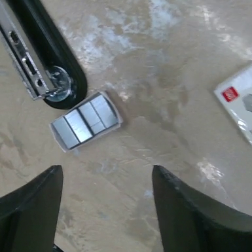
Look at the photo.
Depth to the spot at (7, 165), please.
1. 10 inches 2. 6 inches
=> 1
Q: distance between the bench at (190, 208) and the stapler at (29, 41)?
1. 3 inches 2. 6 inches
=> 2
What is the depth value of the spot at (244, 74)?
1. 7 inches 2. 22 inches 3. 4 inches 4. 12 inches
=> 1
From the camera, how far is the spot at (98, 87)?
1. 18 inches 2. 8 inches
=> 2
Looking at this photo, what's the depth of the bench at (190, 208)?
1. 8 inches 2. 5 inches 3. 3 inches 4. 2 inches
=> 3
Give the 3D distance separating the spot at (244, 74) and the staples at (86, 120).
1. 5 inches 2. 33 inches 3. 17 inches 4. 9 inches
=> 1
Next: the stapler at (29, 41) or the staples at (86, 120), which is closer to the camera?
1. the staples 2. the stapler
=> 2
